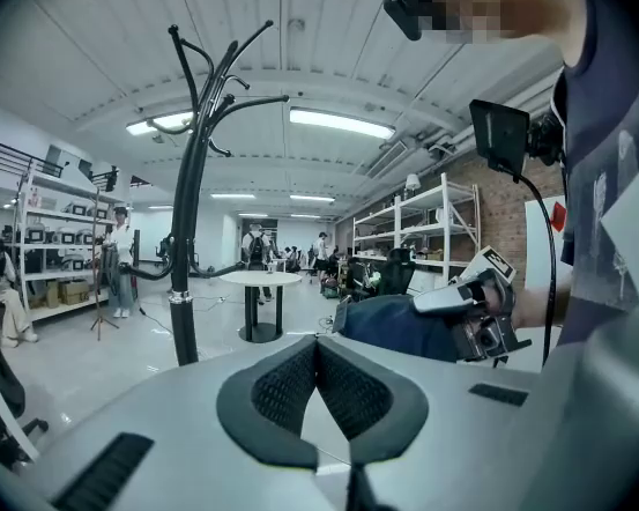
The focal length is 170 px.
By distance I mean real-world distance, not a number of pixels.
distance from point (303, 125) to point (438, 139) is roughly 190 cm
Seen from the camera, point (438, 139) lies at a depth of 186 cm.
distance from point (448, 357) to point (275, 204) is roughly 489 cm
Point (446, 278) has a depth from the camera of 161 cm.
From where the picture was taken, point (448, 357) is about 17 cm away.
